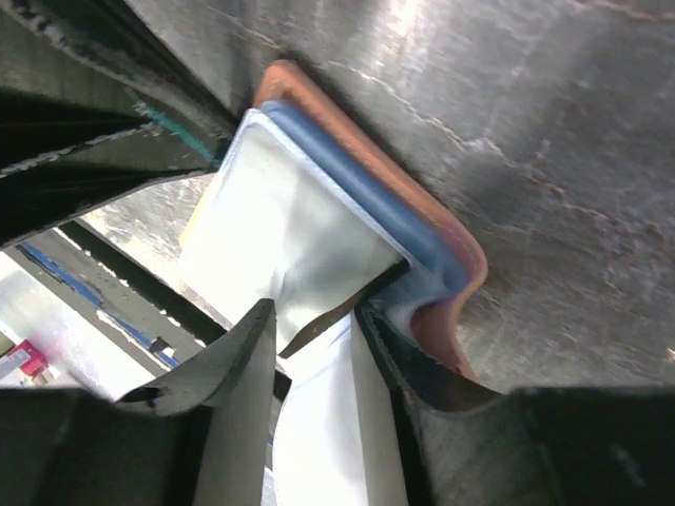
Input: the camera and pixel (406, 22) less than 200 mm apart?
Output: yep
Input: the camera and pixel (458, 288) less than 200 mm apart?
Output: yep
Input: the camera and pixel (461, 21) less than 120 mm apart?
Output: yep
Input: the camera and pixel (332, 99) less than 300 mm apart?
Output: yep
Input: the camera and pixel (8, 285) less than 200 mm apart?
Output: nope
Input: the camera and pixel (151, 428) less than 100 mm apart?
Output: yep
